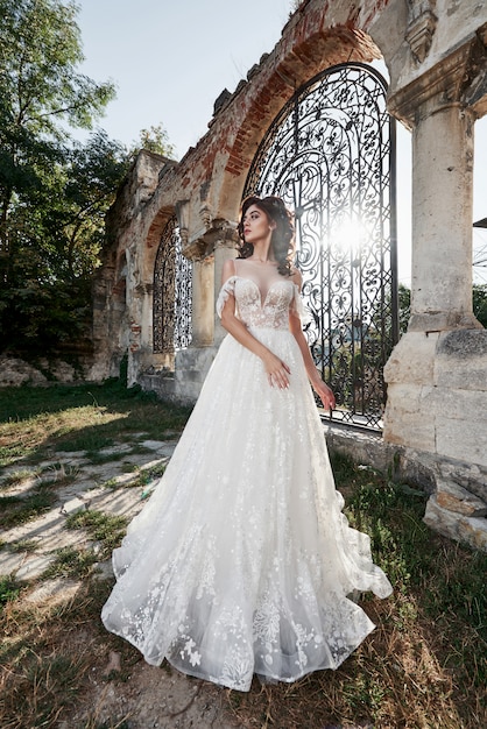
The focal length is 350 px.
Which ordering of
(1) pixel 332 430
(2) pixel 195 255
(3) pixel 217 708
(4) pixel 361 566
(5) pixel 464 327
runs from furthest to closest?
(2) pixel 195 255, (1) pixel 332 430, (5) pixel 464 327, (4) pixel 361 566, (3) pixel 217 708

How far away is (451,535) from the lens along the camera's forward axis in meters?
2.12

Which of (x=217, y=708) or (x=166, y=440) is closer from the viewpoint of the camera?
(x=217, y=708)

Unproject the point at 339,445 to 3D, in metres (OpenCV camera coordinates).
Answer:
(0.96, 0.81, 3.45)

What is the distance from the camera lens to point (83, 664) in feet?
4.43

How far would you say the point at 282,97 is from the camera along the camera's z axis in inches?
190

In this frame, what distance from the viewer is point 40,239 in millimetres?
12273

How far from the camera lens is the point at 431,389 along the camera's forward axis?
2465mm

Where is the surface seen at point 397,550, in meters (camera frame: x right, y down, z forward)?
(0.90, 1.08, 2.01)

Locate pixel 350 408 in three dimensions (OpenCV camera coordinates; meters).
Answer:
(1.18, 0.48, 3.83)

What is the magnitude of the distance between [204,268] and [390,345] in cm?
401

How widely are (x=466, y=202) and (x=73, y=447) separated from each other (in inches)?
185

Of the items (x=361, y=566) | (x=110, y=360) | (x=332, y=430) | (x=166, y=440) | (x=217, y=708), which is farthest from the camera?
(x=110, y=360)

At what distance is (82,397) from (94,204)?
27.3 ft

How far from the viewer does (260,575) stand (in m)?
1.44

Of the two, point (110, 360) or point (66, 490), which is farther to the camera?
point (110, 360)

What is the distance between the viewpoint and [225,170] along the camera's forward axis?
5.41 metres

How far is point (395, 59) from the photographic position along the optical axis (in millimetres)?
2730

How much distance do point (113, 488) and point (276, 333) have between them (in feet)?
7.49

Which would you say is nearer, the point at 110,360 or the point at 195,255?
the point at 195,255

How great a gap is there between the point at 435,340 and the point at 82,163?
14400mm

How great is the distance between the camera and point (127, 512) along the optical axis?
2617 mm

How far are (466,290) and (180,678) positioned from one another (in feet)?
9.13
